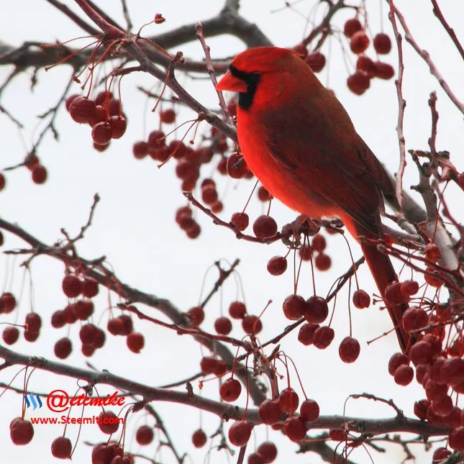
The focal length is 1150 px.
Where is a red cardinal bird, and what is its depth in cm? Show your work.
Position in the image: (312, 154)
Opposite edges: (244, 52), (411, 341)
Size in the image = sqrt((411 - 244)**2 + (341 - 52)**2) = 334 px
Actual size ~ 21.0 cm
Distance from the camera = focal length * actual size / size in the image = 1150 * 21.0 / 334 = 72.3 cm
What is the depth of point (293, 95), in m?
0.744
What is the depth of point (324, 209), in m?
0.719
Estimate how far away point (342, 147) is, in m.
0.729
